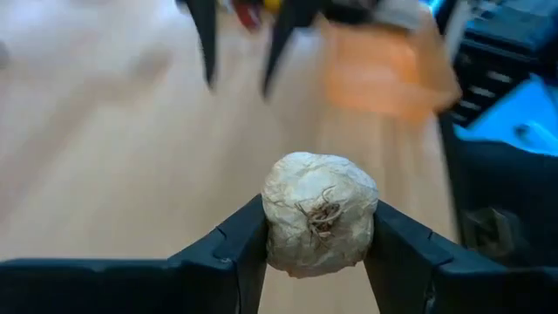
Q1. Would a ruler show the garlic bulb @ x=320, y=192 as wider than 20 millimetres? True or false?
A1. True

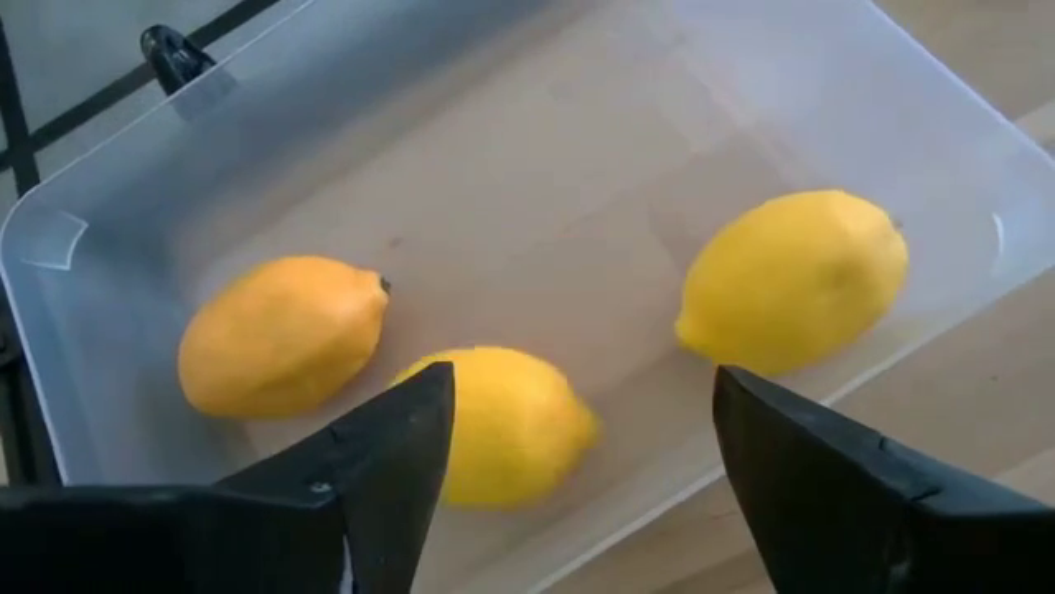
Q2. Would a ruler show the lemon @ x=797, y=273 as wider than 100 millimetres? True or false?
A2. False

